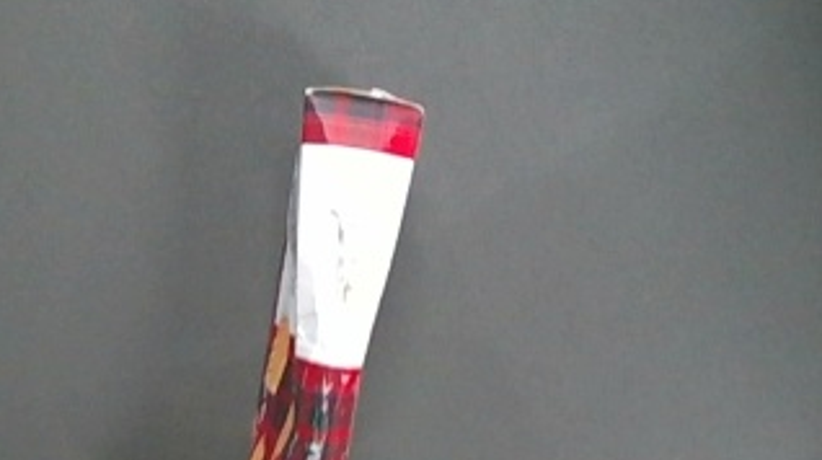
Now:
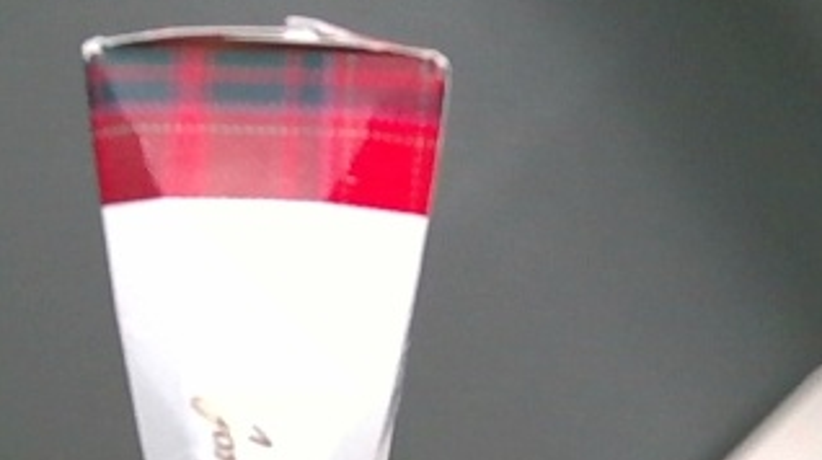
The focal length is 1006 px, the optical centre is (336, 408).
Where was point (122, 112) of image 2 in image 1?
moved
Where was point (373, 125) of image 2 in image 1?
moved
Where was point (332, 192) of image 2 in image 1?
moved
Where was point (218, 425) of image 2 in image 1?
moved
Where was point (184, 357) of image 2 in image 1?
moved
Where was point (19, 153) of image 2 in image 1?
out of view
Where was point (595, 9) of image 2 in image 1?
out of view
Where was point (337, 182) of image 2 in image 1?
moved
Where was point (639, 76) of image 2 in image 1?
out of view
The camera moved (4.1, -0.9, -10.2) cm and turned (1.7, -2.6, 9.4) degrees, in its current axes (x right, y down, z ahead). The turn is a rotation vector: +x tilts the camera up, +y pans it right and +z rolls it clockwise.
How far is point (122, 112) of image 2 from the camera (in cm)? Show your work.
Same point in image 1: it moved, so can't triangulate
Depth by eye ~ 12.6 cm
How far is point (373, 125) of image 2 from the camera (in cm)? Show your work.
Same point in image 1: it moved, so can't triangulate
Depth by eye ~ 12.3 cm
